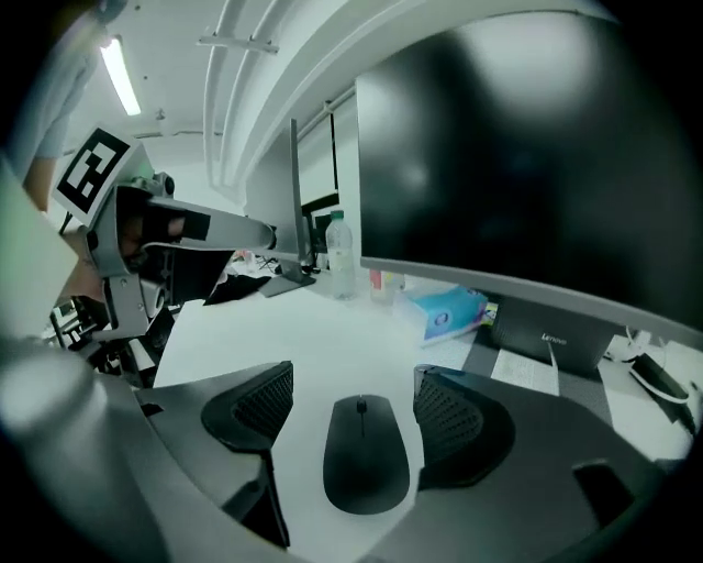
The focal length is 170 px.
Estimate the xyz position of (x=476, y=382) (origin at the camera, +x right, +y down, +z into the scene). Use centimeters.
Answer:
(4.9, 4.0, 5.1)

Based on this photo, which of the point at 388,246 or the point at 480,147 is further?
the point at 388,246

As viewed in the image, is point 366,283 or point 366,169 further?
point 366,283

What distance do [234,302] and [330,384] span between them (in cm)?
41.2

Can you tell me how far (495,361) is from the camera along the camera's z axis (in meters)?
0.155

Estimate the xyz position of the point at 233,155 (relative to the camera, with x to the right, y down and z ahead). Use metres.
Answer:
(-1.345, -1.418, 1.352)

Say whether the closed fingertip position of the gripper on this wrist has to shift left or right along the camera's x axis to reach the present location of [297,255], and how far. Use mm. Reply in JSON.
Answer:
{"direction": "left", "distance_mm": 109}

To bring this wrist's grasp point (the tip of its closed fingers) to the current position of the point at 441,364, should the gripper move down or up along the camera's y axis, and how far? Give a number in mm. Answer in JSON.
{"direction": "down", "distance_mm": 51}

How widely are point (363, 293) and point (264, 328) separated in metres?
0.244

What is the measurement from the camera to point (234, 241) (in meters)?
0.103

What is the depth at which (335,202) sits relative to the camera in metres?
0.921

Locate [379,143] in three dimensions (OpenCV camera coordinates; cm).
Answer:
(3.2, -17.0, 16.8)

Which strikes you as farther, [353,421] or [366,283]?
[366,283]

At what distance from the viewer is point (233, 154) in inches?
52.60

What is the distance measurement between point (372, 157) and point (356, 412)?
0.275 meters

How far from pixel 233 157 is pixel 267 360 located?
7.500 ft

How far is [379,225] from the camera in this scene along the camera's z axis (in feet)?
0.657

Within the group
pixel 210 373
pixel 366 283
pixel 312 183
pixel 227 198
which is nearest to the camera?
pixel 210 373

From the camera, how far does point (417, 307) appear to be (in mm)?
212

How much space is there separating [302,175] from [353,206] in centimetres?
62.5

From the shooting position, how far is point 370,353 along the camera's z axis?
0.219m

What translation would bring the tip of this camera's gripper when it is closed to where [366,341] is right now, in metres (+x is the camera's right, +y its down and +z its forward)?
(0.027, 0.038, 0.138)

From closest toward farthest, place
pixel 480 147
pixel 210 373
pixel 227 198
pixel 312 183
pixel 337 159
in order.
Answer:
pixel 480 147 < pixel 210 373 < pixel 337 159 < pixel 312 183 < pixel 227 198

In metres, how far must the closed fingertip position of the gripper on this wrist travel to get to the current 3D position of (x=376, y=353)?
0.127

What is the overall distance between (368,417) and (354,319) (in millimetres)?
201

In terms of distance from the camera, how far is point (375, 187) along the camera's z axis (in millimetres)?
191

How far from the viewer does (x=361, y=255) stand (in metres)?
0.233
